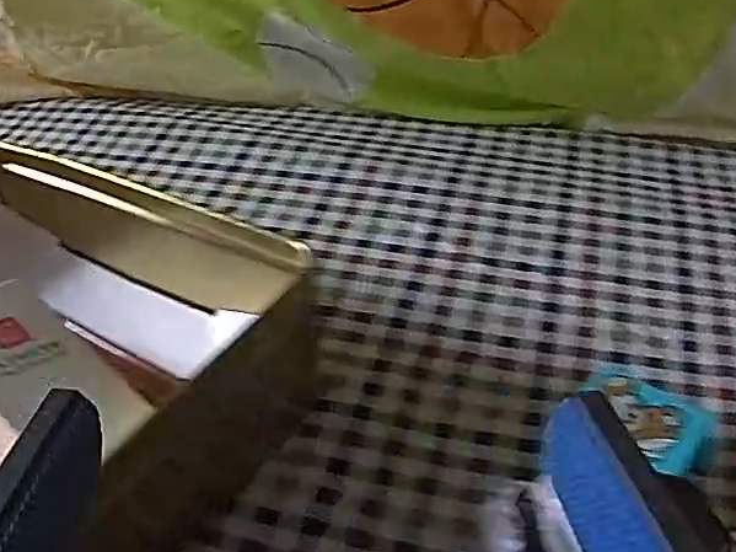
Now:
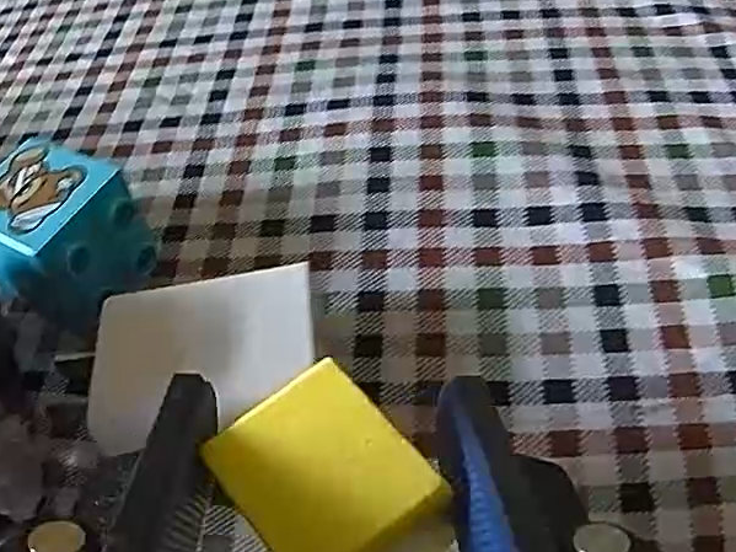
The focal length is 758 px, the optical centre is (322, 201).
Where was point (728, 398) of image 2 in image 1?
out of view
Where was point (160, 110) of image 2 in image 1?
[639, 347]
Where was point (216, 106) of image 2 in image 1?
[691, 356]
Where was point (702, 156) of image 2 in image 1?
out of view
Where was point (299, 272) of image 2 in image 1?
out of view
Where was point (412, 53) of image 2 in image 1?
out of view
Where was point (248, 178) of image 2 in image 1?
out of view
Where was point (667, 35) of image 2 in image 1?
out of view
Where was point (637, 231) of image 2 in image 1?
out of view
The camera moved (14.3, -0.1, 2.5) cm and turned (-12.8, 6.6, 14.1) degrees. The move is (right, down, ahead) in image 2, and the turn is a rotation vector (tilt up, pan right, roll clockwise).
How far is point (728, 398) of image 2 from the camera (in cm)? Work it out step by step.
In image 1: out of view, so can't triangulate
Depth by eye ~ 13.7 cm
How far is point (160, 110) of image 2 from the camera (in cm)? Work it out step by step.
In image 1: (639, 347)
Lens distortion: too large to triangulate
Depth by eye ~ 24.6 cm
